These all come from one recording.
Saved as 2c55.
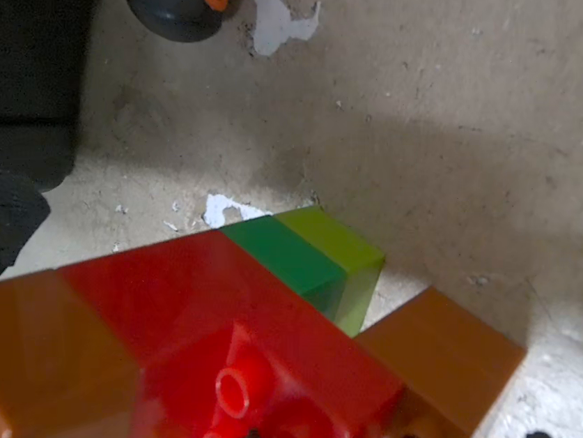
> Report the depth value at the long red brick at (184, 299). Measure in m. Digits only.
0.107
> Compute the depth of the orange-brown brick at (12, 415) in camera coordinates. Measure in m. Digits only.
0.079
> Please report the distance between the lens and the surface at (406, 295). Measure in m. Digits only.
0.139
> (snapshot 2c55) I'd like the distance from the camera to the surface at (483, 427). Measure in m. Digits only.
0.098
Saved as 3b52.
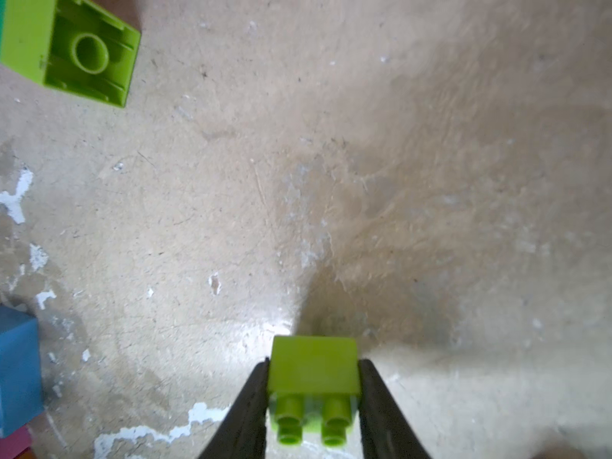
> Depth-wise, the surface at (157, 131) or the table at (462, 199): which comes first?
table at (462, 199)
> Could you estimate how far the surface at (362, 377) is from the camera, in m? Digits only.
0.085
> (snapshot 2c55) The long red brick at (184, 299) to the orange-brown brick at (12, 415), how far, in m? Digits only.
0.035
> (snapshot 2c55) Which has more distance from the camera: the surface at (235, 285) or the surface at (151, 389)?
surface at (235, 285)
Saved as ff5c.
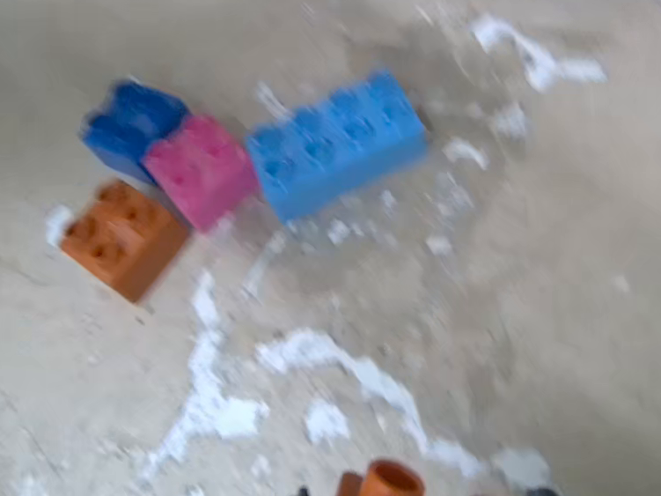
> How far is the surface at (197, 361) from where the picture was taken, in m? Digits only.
0.224
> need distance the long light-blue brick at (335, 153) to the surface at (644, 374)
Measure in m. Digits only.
0.128
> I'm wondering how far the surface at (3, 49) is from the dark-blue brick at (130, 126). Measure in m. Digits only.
0.128
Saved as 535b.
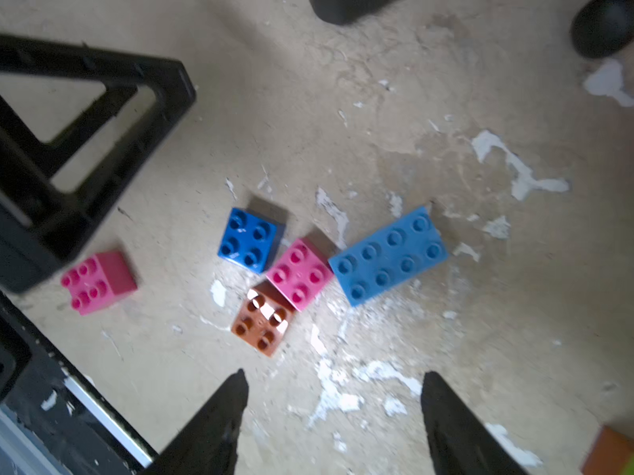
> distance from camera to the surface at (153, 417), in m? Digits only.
0.214
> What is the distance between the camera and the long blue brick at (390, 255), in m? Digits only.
0.155
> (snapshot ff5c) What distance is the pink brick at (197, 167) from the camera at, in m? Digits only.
0.238
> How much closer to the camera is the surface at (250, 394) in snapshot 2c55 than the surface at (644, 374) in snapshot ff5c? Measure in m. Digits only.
0.086
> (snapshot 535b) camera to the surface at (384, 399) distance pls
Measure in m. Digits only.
0.179
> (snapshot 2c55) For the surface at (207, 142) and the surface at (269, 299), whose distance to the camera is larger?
surface at (207, 142)
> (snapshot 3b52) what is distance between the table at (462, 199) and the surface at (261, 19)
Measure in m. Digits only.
0.099
